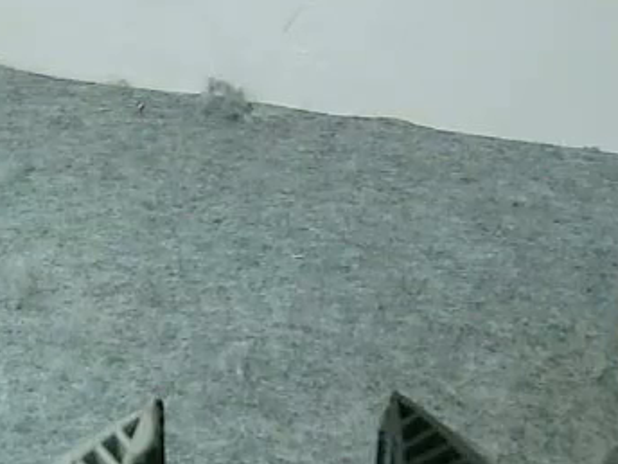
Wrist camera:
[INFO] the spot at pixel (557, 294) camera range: 40.0 cm
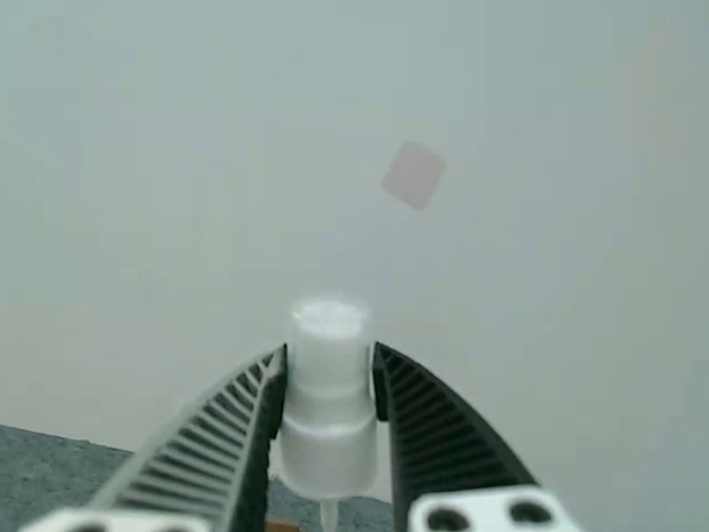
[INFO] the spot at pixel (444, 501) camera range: 7.2 cm
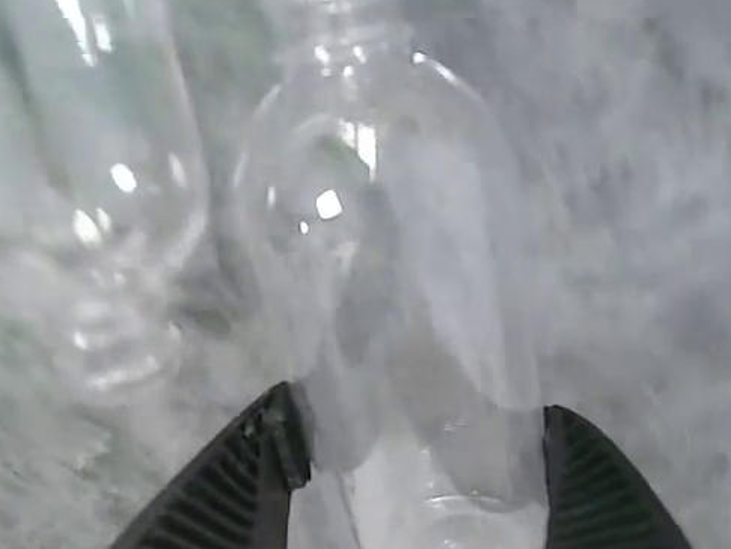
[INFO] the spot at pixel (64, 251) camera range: 13.3 cm
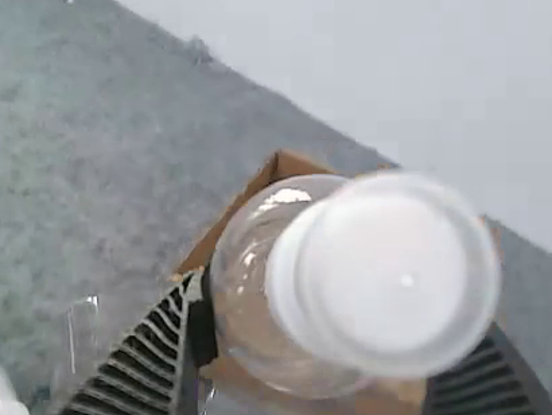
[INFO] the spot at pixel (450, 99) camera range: 58.3 cm
